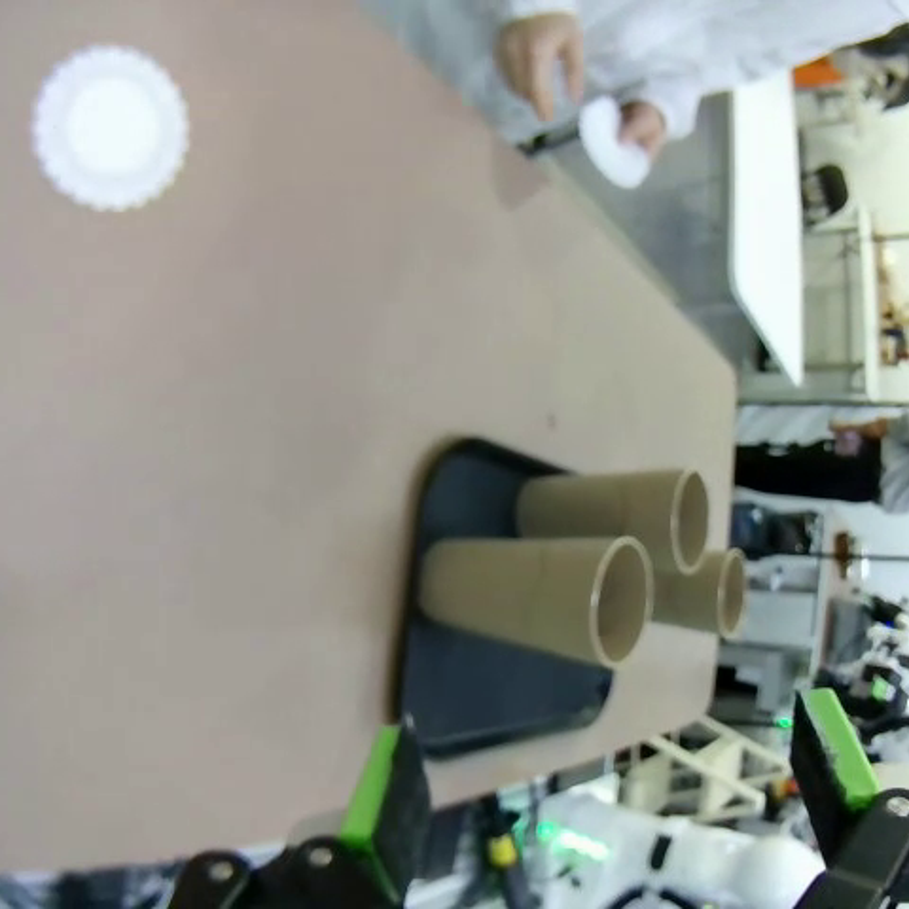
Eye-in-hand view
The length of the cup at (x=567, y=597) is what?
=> approximately 6.8 inches
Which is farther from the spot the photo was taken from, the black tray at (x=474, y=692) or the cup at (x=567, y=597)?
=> the black tray
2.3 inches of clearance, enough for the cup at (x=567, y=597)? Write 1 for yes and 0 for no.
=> 0
